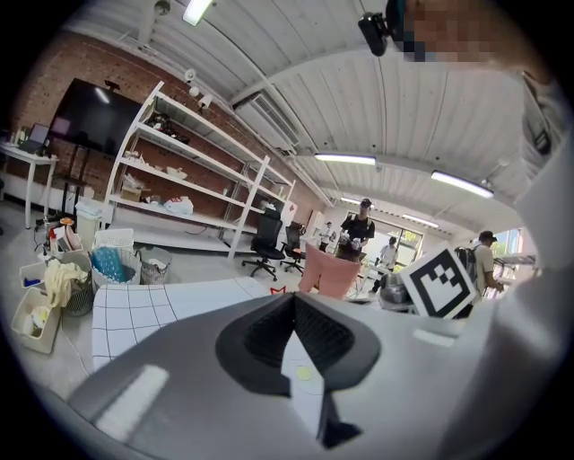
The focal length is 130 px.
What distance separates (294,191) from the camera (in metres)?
4.200

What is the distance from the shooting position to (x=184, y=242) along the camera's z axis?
1.715 metres

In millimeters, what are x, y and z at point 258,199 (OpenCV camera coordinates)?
(-710, -696, 3088)

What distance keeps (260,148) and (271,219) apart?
169.4 centimetres

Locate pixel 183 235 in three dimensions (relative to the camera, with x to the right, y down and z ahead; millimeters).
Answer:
(-1734, 103, 1895)

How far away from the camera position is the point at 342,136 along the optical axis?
6.965ft

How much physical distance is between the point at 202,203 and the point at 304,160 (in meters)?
2.921

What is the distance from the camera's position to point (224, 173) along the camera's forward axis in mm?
2157

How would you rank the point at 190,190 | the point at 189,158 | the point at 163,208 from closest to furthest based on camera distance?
the point at 163,208
the point at 189,158
the point at 190,190

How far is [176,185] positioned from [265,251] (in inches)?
71.95

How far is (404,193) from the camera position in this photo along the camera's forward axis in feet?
9.563

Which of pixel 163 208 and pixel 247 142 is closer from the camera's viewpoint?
pixel 163 208

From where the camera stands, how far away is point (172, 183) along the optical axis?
1.706 m

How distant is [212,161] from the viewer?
158.3 centimetres

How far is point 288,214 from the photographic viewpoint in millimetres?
3297

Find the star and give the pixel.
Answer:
[278, 291]

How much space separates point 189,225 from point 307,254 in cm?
210.1

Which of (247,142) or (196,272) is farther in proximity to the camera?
(247,142)
